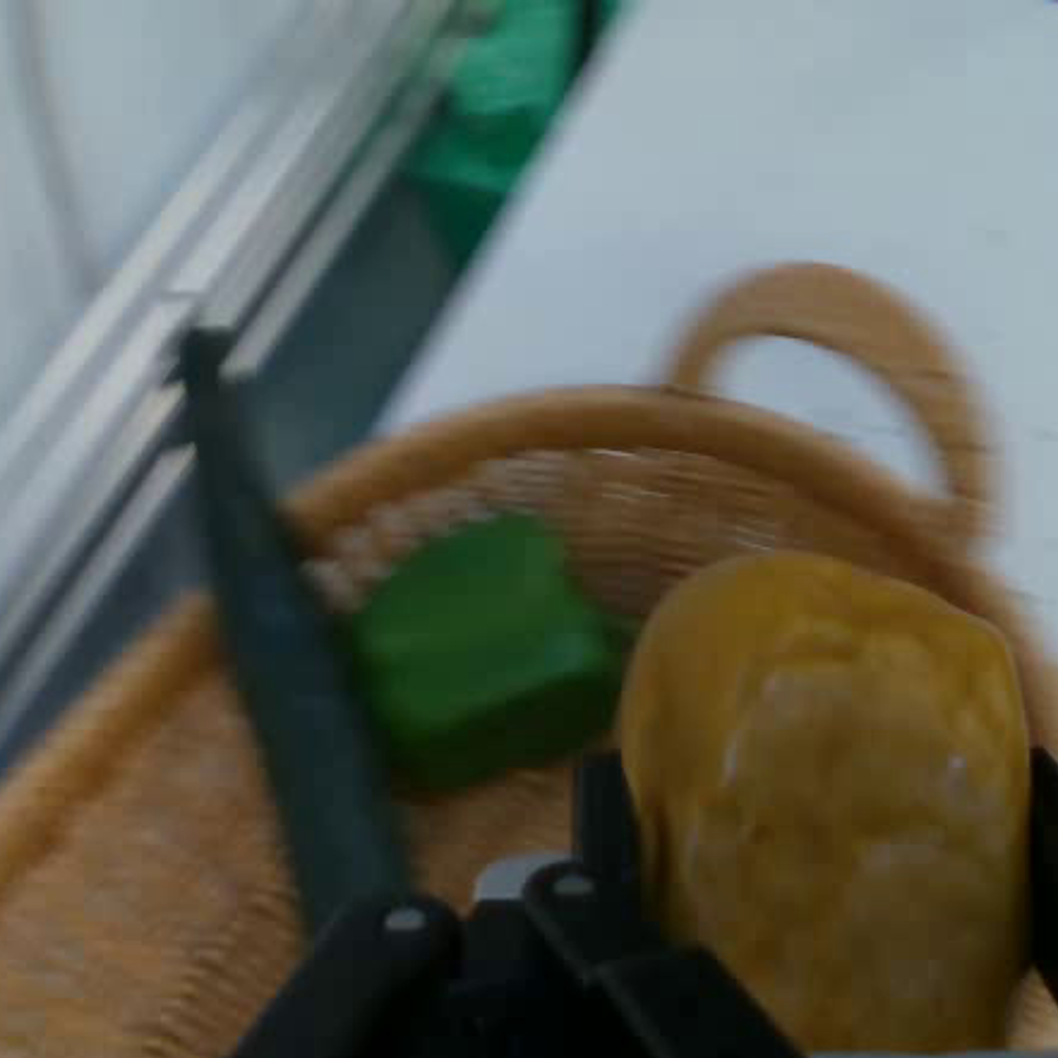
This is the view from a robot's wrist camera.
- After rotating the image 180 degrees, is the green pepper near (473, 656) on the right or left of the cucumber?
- left
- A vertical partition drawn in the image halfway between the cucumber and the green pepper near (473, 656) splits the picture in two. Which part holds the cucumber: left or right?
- left
